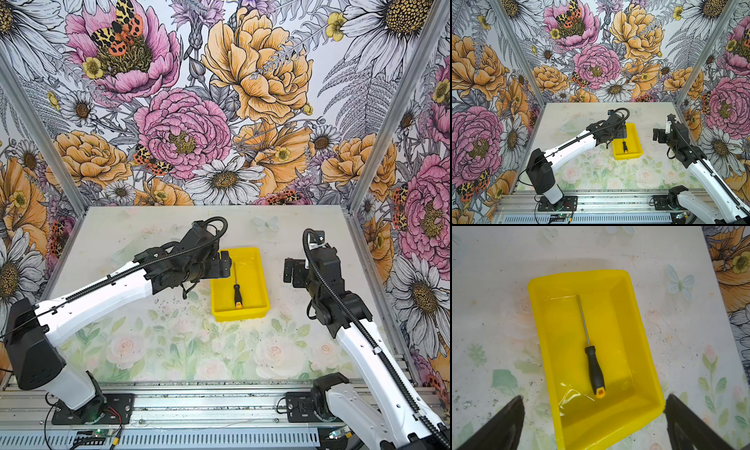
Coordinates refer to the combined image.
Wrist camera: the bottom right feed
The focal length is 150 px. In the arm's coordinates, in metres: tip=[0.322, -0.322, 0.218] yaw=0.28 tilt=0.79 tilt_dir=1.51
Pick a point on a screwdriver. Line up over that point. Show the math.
Screwdriver: pixel (593, 366)
Going straight down, the gripper lands at: (559, 379)
Error right in the picture ≈ 0.059 m
Error up in the picture ≈ 0.021 m
Picture right, in the arm's axes = (cos(yaw), sin(yaw)) = (cos(0.28), sin(0.28)) = (0.961, 0.276)
Picture up, in the arm's axes = (-sin(yaw), cos(yaw)) = (-0.276, 0.961)
Move = error right * picture right + error up * picture up = 0.059 * (0.961, 0.276) + 0.021 * (-0.276, 0.961) = (0.051, 0.036) m
New position = tip + move = (0.322, -0.322) + (0.051, 0.036) = (0.373, -0.286) m
Length of the move = sqrt(0.051^2 + 0.036^2) = 0.062 m
Lined up before the move (within 0.02 m)? 0.062 >= 0.02, so no
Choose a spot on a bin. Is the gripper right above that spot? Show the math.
Bin: pixel (640, 338)
Going straight down, the gripper lands at: (559, 379)
Error right in the picture ≈ 0.137 m
Error up in the picture ≈ 0.068 m
Picture right, in the arm's axes = (cos(yaw), sin(yaw)) = (cos(0.28), sin(0.28)) = (0.961, 0.276)
Picture up, in the arm's axes = (-sin(yaw), cos(yaw)) = (-0.276, 0.961)
Move = error right * picture right + error up * picture up = 0.137 * (0.961, 0.276) + 0.068 * (-0.276, 0.961) = (0.113, 0.103) m
New position = tip + move = (0.322, -0.322) + (0.113, 0.103) = (0.435, -0.219) m
Length of the move = sqrt(0.113^2 + 0.103^2) = 0.153 m
Lined up (within 0.02 m)? 0.153 >= 0.02, so no
